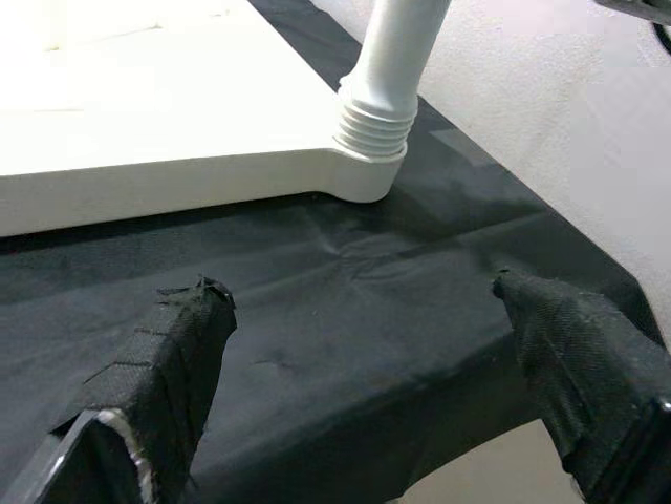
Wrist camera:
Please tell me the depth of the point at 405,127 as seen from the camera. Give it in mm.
It's about 286 mm away.
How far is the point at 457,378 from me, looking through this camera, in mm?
229 mm from the camera.
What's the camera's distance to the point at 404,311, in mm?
Estimated at 245 mm.
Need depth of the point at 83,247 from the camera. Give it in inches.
Around 9.0 in.
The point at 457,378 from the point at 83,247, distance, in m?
Approximately 0.214 m.
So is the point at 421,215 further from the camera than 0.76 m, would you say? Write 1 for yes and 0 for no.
0
